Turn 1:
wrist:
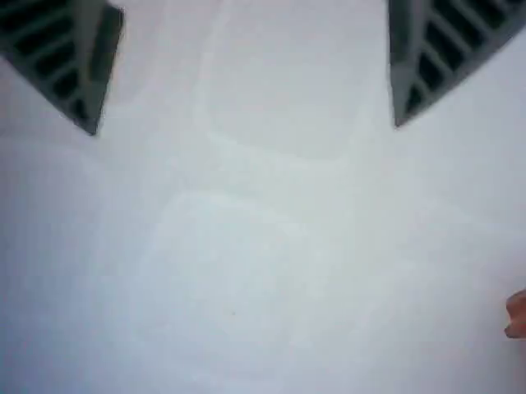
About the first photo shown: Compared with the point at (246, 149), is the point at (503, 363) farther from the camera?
yes
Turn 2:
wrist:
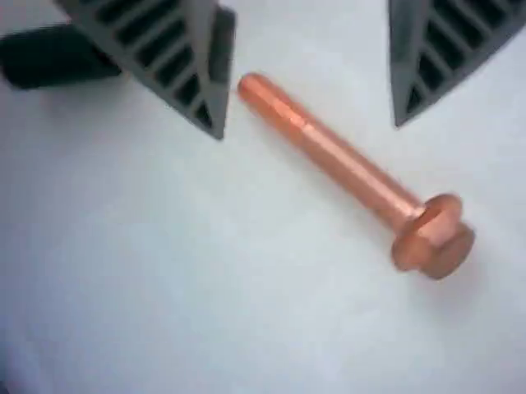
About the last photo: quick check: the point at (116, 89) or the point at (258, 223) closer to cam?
point at (116, 89)
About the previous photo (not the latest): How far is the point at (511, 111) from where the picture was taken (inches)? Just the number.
10
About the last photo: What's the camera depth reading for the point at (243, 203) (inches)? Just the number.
7
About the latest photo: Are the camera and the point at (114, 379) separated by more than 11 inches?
no
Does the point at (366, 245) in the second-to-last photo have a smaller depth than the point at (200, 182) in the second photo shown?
no
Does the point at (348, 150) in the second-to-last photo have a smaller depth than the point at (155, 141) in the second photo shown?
no
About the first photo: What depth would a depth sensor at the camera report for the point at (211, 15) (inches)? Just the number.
9
